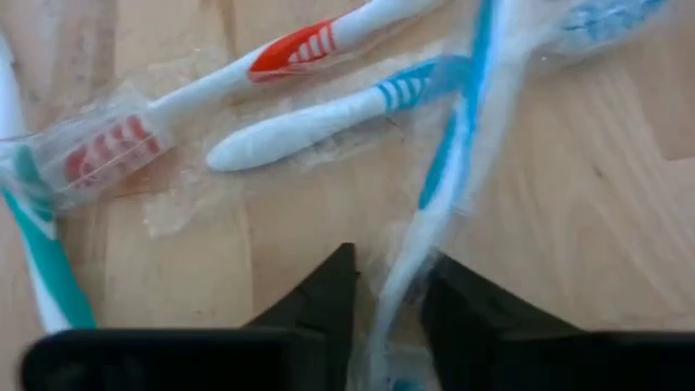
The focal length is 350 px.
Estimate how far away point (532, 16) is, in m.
0.108
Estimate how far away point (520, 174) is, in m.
0.104
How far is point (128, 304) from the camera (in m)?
0.099
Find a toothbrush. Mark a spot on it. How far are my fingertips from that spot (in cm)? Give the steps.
Where the fingertips would meet: at (383, 256), depth ≈ 10.9 cm
Toothbrush: at (256, 146), depth ≈ 10.1 cm
Forward = object depth - fingertip depth = 10.1 - 10.9 = -0.8 cm
Right of the fingertips ≈ -3.7 cm
Down from the fingertips ≈ -3.3 cm
Total distance = √(forward² + right² + down²) = √((-0.8)² + (-3.7)² + (-3.3)²) = 5.0 cm
